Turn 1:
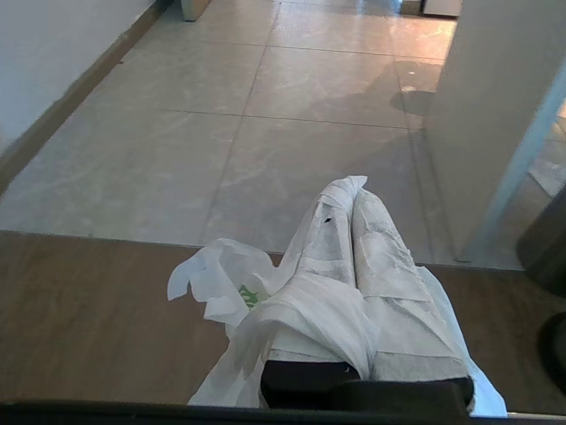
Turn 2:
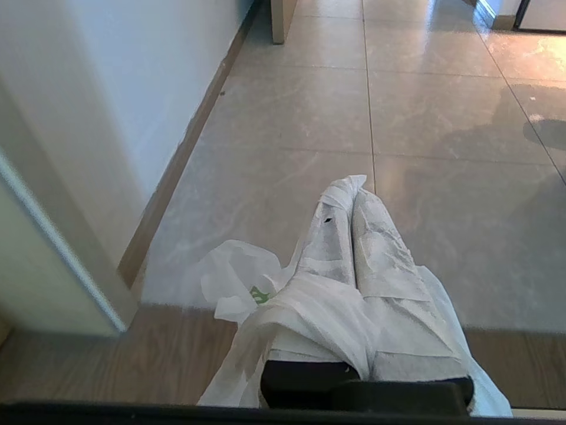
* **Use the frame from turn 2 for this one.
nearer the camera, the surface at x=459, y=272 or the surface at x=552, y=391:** The surface at x=552, y=391
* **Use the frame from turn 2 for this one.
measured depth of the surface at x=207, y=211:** 3.6 ft
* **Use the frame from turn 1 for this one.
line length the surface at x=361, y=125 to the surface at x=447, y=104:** 1.1 ft
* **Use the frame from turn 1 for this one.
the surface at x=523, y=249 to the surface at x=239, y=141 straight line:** 3.0 ft
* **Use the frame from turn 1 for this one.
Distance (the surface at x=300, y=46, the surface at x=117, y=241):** 4.3 ft
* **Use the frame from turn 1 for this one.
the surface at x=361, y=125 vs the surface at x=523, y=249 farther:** The surface at x=361, y=125
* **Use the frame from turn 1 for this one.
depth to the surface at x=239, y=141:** 4.3 ft
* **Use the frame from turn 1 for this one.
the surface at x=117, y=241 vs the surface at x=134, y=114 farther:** The surface at x=134, y=114
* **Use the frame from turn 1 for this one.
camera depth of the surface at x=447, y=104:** 3.7 ft
